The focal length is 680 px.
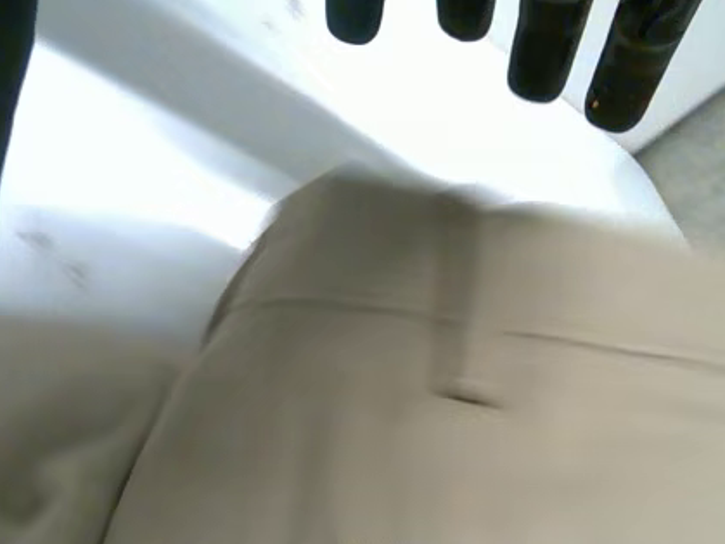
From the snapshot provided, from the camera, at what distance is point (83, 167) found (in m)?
0.26

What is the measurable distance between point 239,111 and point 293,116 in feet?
0.12

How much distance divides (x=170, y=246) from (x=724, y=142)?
76.2cm

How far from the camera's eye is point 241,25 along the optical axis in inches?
14.70

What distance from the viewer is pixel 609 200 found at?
682mm

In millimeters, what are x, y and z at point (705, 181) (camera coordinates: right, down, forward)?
(405, -107, 824)

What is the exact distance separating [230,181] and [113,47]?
0.254 ft

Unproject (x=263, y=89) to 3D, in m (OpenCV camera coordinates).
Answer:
(-0.052, -0.096, 0.357)

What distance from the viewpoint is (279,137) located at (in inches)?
13.65

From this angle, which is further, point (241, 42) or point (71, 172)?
point (241, 42)

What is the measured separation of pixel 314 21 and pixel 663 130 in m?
0.61

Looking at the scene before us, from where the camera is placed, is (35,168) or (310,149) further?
(310,149)

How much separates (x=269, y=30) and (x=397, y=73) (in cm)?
11.6

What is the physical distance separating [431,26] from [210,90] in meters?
0.30

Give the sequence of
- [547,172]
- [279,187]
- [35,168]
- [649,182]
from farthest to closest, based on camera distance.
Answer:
[649,182], [547,172], [279,187], [35,168]

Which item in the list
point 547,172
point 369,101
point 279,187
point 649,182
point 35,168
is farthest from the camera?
point 649,182

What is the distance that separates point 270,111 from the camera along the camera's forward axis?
35.3cm

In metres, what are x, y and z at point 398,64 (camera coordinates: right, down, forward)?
(0.025, -0.146, 0.486)

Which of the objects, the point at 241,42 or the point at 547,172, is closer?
the point at 241,42

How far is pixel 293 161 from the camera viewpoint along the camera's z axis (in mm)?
345

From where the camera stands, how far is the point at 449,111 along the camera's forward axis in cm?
50.7

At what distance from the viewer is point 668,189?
856mm

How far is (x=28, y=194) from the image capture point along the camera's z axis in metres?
0.24
